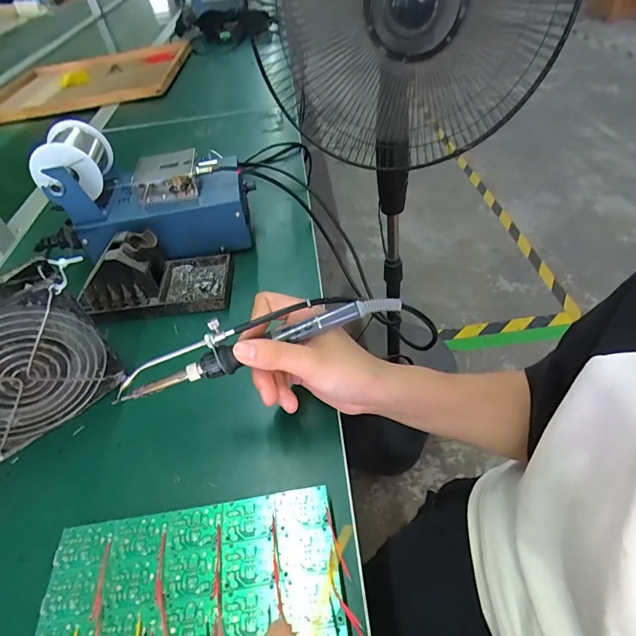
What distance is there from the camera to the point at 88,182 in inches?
17.26

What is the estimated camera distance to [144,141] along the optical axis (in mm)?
847

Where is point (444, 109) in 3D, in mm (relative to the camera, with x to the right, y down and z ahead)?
(188, -309, 612)

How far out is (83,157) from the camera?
16.61 inches

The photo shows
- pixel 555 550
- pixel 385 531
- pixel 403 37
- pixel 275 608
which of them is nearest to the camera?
pixel 275 608

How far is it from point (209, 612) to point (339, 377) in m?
0.16

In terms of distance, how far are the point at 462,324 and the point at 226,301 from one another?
3.632 feet

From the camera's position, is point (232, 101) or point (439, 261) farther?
point (439, 261)

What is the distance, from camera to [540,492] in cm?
30.4

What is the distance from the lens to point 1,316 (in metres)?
0.28

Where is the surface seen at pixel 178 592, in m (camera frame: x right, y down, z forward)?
(-0.082, 0.161, 0.242)

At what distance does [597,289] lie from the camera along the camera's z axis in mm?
1427

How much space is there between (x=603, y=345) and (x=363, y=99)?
586 mm

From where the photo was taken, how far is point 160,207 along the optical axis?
0.46 m

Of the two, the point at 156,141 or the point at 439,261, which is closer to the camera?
the point at 156,141

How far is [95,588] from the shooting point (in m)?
0.25

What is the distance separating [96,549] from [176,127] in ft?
2.52

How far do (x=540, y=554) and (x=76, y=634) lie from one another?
1.003 ft

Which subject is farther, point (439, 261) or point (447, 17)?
point (439, 261)

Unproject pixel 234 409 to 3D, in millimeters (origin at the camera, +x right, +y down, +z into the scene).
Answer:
(-69, 76, 341)

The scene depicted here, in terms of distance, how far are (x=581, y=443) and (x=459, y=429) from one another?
98 millimetres

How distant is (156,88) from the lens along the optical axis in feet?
3.01

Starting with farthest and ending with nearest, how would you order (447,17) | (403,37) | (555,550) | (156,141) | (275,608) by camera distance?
(156,141)
(403,37)
(447,17)
(555,550)
(275,608)
